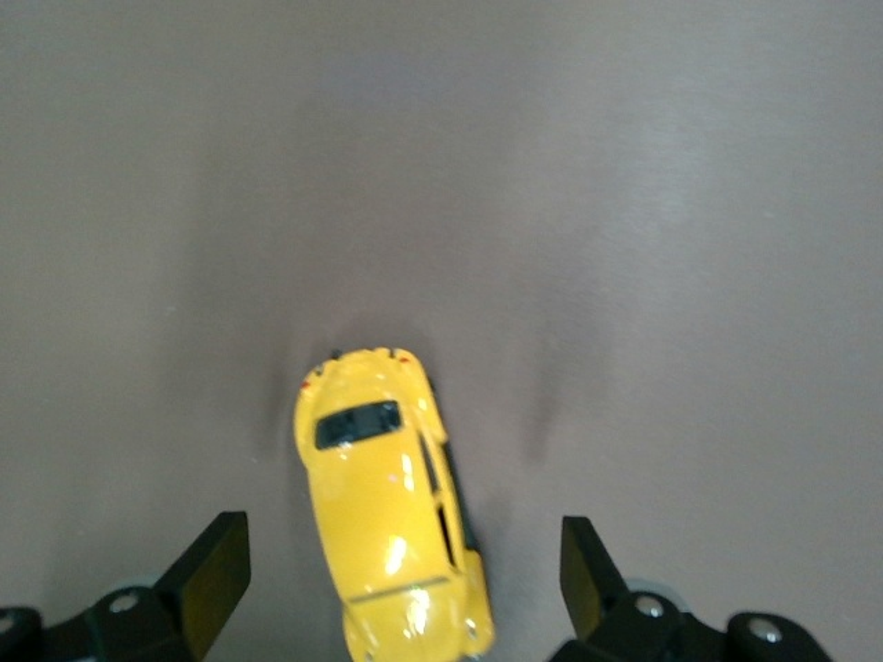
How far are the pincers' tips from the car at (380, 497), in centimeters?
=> 1.6
